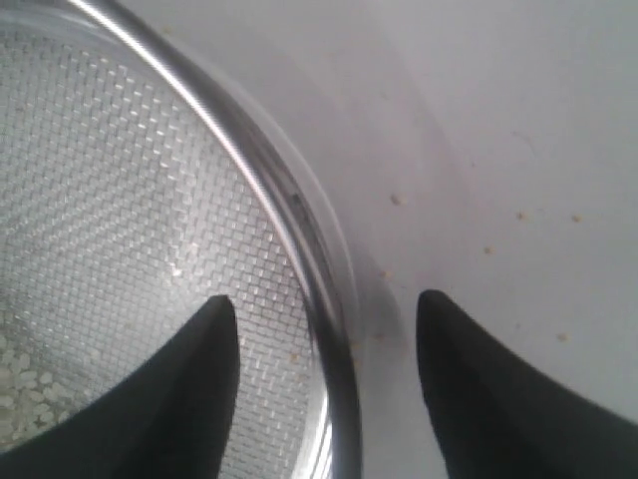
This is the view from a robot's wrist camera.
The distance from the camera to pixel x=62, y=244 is 14.3 centimetres.
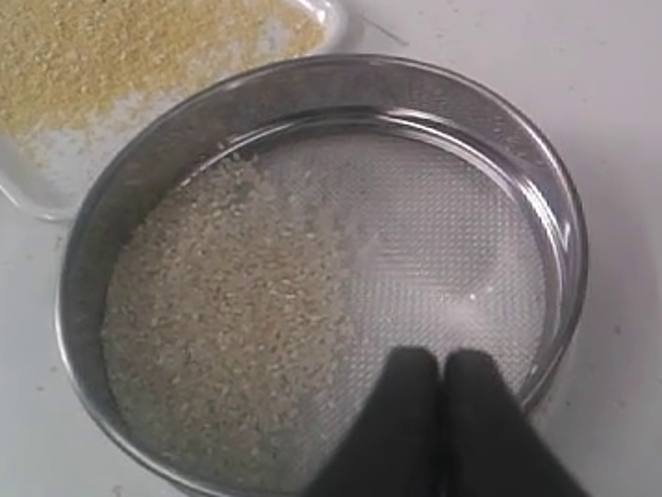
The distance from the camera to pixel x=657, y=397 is 36.6 centimetres.
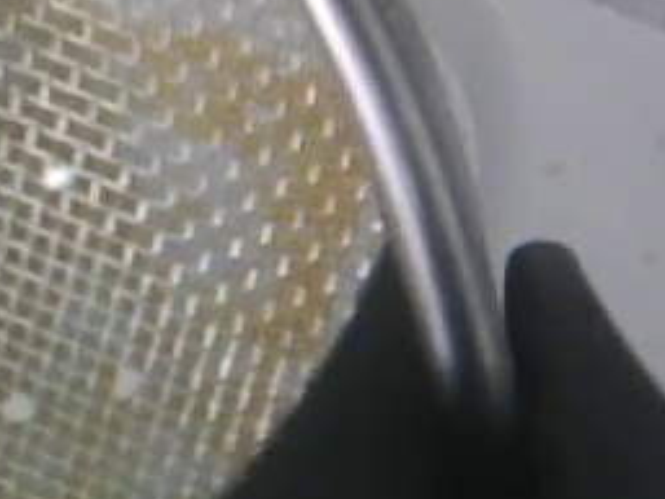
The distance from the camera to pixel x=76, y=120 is 12.6 centimetres.
